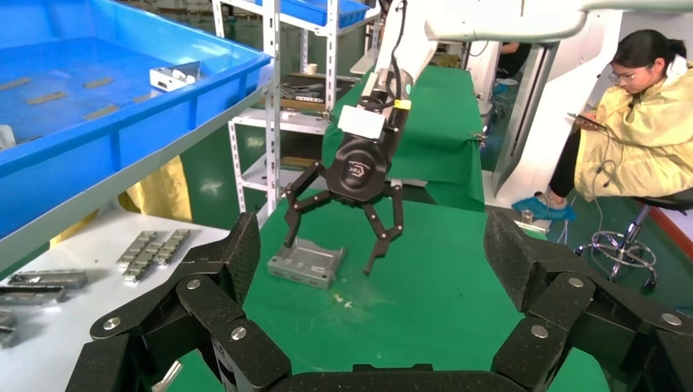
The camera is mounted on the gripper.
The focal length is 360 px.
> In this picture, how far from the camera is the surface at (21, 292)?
It's roughly 21.0 in from the lens.
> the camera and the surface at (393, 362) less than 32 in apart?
yep
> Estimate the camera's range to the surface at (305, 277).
21.1 in.
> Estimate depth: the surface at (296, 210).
The camera is 16.0 in from the surface at (296, 210).
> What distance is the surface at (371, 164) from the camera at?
The camera is 15.0 in from the surface at (371, 164).
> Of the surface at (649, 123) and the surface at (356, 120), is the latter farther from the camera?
nope
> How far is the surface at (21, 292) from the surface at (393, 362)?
Best guess: 22.1 in.
